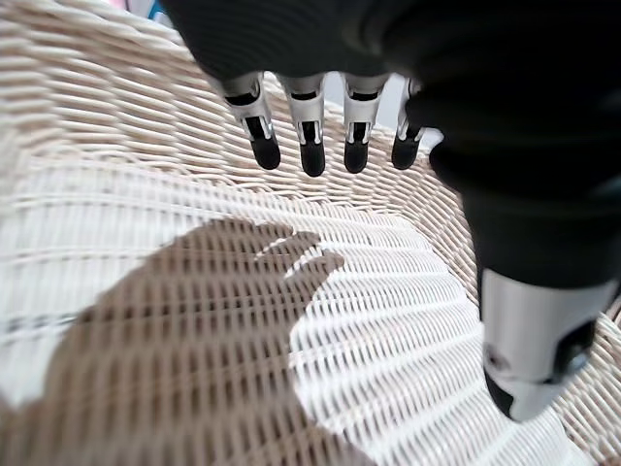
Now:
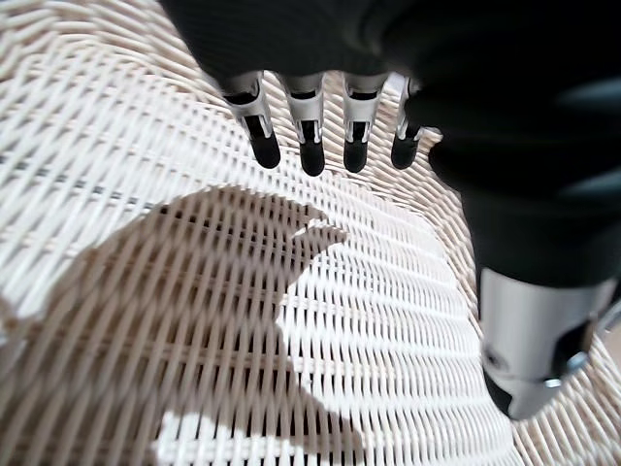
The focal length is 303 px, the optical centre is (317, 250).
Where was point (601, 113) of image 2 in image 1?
on the gripper
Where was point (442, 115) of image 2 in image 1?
on the gripper
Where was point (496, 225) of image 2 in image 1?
on the gripper
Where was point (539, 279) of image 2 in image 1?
on the gripper
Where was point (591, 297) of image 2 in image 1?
on the gripper
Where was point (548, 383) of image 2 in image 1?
on the gripper
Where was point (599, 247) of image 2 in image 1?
on the gripper
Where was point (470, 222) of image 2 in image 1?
on the gripper
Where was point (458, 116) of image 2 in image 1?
on the gripper
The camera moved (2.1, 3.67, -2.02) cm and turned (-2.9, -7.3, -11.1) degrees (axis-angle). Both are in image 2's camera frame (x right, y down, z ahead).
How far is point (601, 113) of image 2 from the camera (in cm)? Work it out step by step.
Same point in image 1: it moves with the camera, so can't triangulate
Depth by eye ≈ 4.1 cm
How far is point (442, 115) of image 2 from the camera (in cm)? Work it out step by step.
Same point in image 1: it moves with the camera, so can't triangulate
Depth by eye ≈ 5.2 cm
